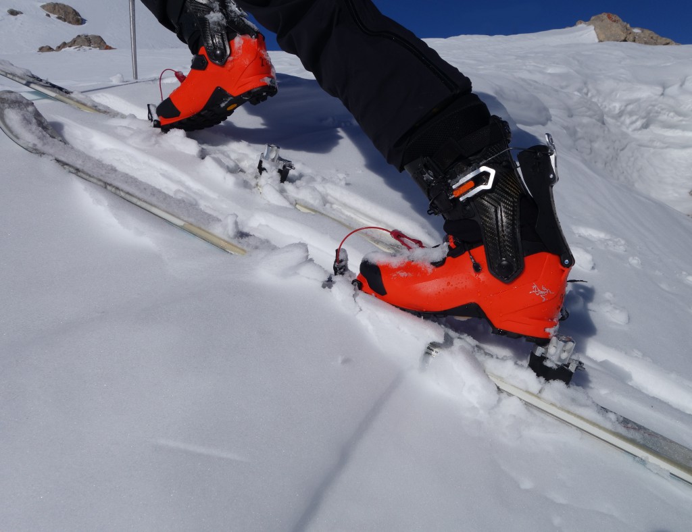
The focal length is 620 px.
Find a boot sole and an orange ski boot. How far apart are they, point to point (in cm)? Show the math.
Boot sole: pixel (221, 109), depth ~ 124.9 cm
Orange ski boot: pixel (484, 231), depth ~ 86.6 cm
Offset across the image ~ 51.4 cm
Depth offset = 124.9 - 86.6 = 38.3 cm
Distance = sqrt(offset across the image**2 + depth offset**2) = sqrt(51.4**2 + 38.3**2) = 64.1 cm
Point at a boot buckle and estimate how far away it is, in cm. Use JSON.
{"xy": [473, 183], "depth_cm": 86.9}
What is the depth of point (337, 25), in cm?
94.3
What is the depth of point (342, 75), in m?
0.942
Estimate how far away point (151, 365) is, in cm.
72.7
